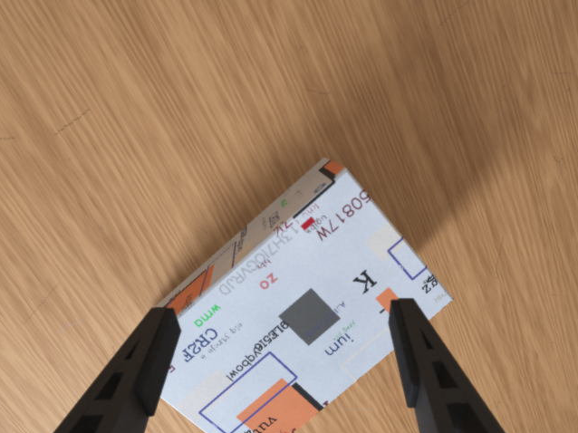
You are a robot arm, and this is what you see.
How far am I from the box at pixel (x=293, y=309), measured at the fingertips?
Answer: 0.9 inches
Compute the lateral displacement of the spot at pixel (x=105, y=108) from the center of the fingertips.
1) 2.7 inches to the right 2) 2.7 inches to the left
Answer: 2
Along the gripper's pointing direction, how far is the fingertip plane from the spot at pixel (x=401, y=13)?
1) 2.1 inches 2) 3.8 inches 3) 0.6 inches 4) 1.1 inches
Answer: 2
Determine if the spot at pixel (x=539, y=385) is positioned left of the end effector.
1) No 2) Yes
Answer: 1
You're trying to reach the spot at pixel (x=401, y=13). Move left or right?
1) right 2) left
Answer: 1
